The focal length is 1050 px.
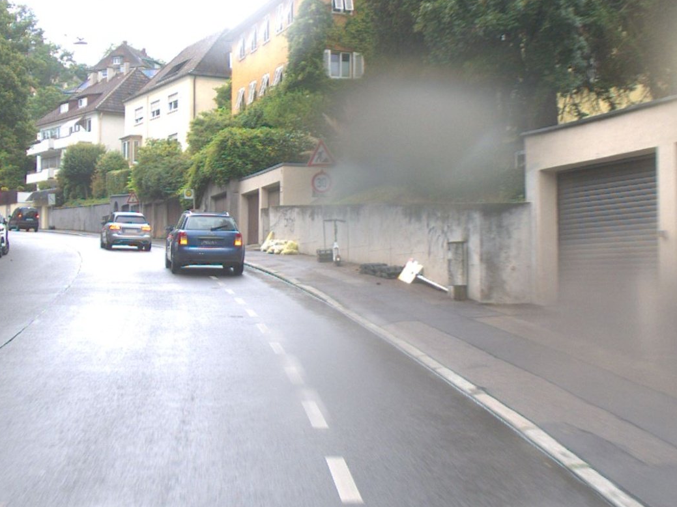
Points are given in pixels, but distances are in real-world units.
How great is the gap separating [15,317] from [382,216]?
38.9ft

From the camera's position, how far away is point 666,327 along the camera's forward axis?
13428 mm

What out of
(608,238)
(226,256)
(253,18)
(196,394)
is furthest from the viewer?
(253,18)

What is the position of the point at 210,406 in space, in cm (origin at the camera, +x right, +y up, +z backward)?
(-102, -116, -834)

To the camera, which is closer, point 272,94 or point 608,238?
point 608,238

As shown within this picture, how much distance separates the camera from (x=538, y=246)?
17.3m

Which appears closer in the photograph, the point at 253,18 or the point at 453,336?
the point at 453,336

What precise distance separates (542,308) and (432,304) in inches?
72.7

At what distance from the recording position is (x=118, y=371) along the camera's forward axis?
33.1 ft

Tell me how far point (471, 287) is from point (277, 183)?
24.7 meters

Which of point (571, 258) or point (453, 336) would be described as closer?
point (453, 336)

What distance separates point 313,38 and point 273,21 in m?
6.98

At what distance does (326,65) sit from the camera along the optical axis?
2097 inches

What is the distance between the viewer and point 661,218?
14.4 m

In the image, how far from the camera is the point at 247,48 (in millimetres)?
62268

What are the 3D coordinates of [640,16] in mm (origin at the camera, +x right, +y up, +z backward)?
(6641, 4971, -23228)

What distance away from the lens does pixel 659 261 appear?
48.4 ft

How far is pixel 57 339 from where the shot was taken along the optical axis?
12.3 m

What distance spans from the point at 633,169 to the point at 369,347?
547 centimetres

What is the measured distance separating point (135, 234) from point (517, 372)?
3200 cm

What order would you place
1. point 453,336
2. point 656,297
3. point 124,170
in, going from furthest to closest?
point 124,170 > point 656,297 > point 453,336

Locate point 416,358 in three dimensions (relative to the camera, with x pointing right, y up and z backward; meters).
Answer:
(0.86, -1.10, -11.66)

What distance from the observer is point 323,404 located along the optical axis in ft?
28.6
